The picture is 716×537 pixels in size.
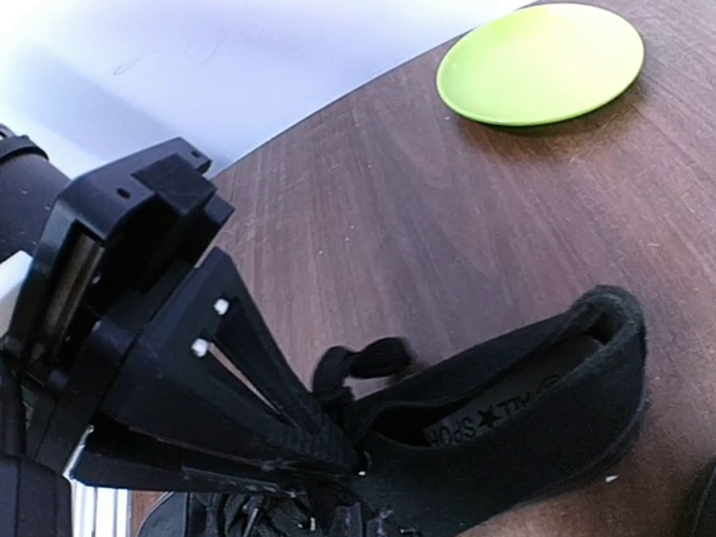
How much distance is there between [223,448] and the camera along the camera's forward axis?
0.103 m

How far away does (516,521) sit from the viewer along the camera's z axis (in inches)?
5.99

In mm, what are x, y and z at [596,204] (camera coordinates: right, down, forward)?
(125, -34, 212)

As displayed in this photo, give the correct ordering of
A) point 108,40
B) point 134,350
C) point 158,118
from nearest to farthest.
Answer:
point 134,350 < point 108,40 < point 158,118

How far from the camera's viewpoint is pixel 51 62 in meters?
0.368

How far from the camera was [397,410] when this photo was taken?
0.467ft

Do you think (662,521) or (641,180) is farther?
(641,180)

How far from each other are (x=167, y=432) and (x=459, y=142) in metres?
0.255

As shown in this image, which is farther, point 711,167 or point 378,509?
point 711,167

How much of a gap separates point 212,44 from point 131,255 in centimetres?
38.8

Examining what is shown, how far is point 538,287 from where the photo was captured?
0.674 ft

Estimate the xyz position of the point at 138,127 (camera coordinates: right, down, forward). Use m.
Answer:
(-0.244, -0.158, 0.446)

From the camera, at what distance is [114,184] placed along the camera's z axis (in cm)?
7.8

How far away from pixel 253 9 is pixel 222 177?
170 millimetres

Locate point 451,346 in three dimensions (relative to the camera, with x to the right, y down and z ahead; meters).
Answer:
(0.045, 0.038, 0.212)

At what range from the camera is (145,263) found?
0.093 meters

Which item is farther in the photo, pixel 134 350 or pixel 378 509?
pixel 378 509

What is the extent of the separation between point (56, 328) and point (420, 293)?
18.4 cm

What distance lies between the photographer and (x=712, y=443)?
0.418 feet

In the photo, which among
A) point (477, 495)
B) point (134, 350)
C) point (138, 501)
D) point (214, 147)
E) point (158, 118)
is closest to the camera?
point (134, 350)

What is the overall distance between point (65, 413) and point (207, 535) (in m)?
0.107

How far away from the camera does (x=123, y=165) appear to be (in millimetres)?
85

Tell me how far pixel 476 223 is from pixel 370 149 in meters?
0.123
